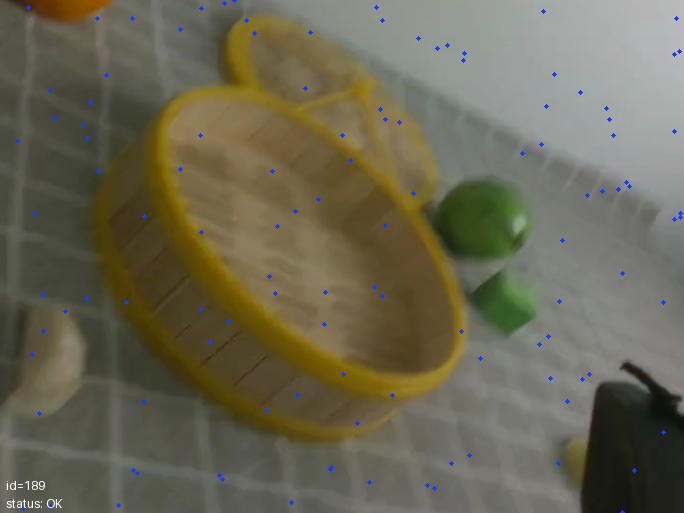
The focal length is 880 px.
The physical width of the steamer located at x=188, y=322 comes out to 8.2 inches.
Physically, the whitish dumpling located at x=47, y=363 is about 2.1 inches in length.
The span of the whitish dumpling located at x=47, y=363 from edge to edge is 1.2 inches.
